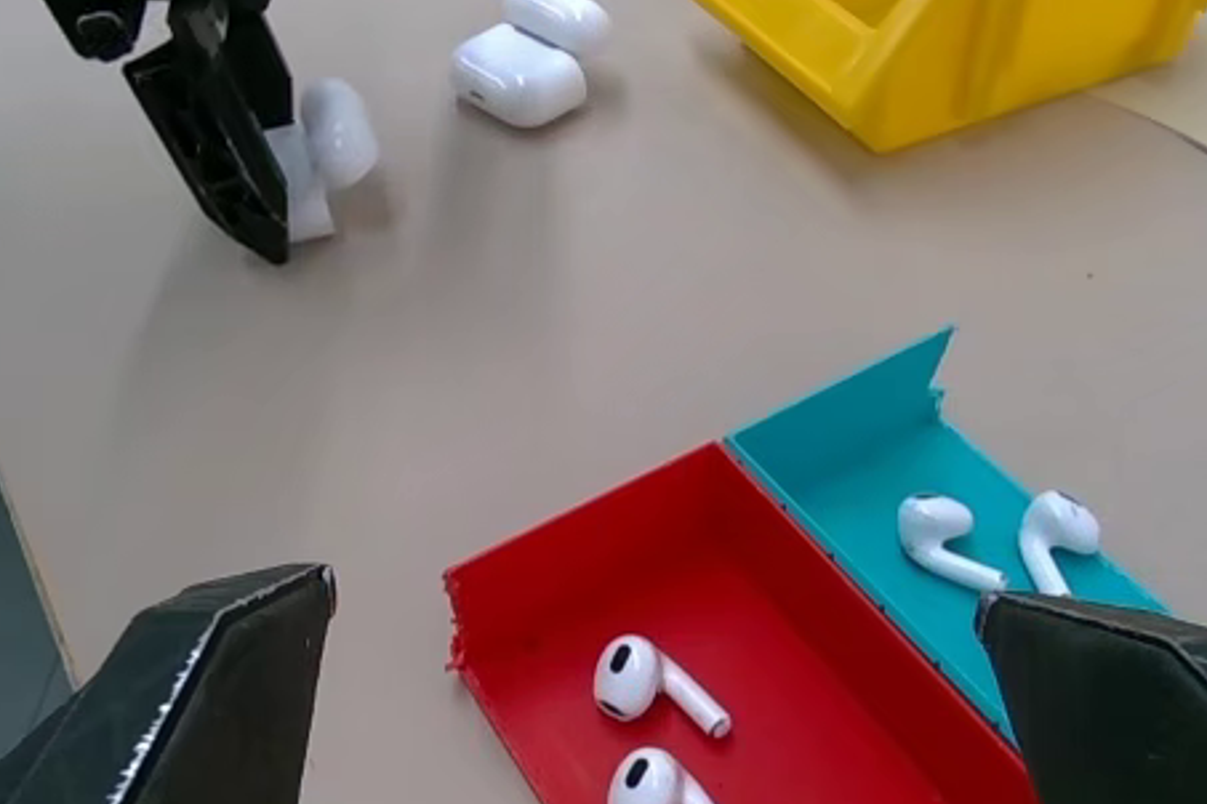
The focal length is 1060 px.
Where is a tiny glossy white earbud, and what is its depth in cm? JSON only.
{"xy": [931, 517], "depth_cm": 24.7}
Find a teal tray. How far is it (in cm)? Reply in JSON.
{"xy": [843, 453], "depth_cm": 26.9}
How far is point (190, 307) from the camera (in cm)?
32.8
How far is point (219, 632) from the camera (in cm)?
7.5
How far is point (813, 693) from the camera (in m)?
0.229
